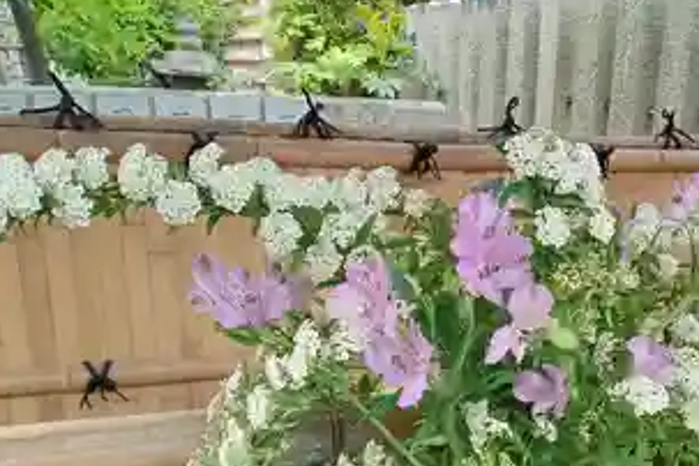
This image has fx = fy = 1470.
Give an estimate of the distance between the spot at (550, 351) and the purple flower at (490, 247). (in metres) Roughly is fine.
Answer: Roughly 0.11m
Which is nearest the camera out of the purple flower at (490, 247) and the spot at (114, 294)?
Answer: The purple flower at (490, 247)
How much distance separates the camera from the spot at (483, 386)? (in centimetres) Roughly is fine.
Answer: Roughly 121cm
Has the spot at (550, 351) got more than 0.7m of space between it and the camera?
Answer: Yes
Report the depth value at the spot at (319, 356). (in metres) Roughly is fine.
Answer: Roughly 1.17m
